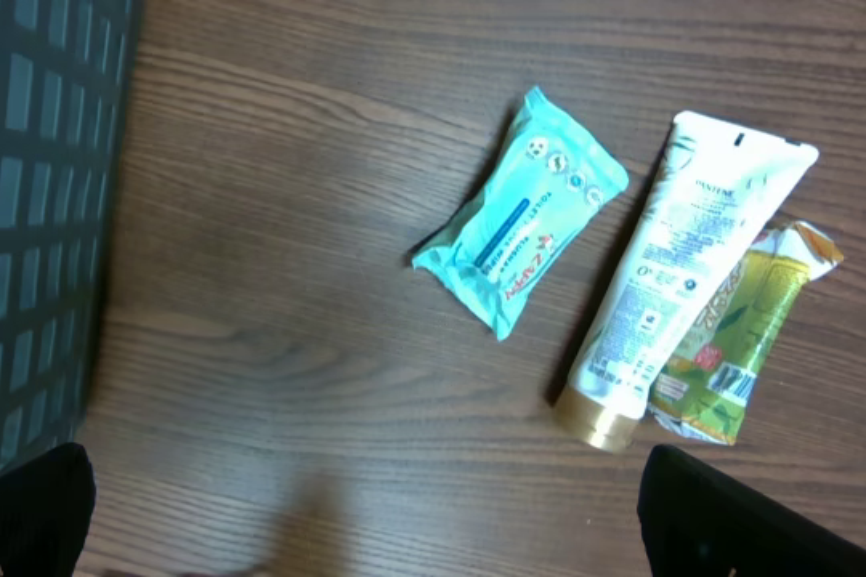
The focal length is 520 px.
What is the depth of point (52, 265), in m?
0.241
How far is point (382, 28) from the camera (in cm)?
32.0
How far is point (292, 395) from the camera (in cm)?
35.7
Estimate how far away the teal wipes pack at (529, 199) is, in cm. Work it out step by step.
Real span ≈ 12.3 cm
Opposite edges: (455, 293), (584, 130)
Apparent span = √((584 − 455)² + (293 − 130)²) = 208 px
Distance = focal length × real span ÷ apparent span = 520 × 12.3 ÷ 208 = 30.8 cm
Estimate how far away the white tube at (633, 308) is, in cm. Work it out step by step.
Real span ≈ 21.0 cm
Opposite edges: (559, 421), (751, 130)
Apparent span = √((751 − 559)² + (421 − 130)²) = 349 px
Distance = focal length × real span ÷ apparent span = 520 × 21.0 ÷ 349 = 31.3 cm
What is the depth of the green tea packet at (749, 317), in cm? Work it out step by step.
Real span ≈ 14.0 cm
Opposite edges: (681, 435), (805, 223)
Apparent span = √((805 − 681)² + (435 − 223)²) = 246 px
Distance = focal length × real span ÷ apparent span = 520 × 14.0 ÷ 246 = 29.6 cm
